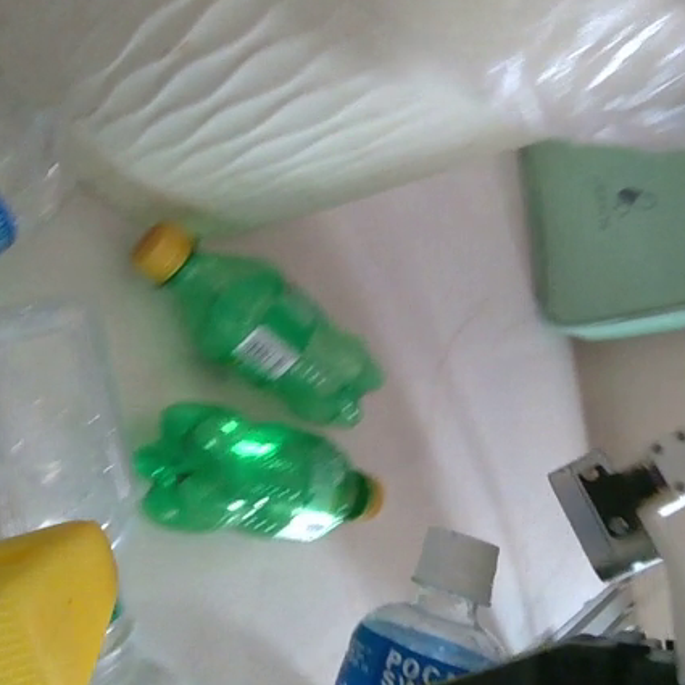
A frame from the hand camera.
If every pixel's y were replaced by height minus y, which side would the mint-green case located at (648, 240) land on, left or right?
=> right
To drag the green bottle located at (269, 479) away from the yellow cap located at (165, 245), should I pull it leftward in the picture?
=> no
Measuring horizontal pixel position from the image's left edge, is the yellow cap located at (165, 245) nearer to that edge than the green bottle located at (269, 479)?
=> yes
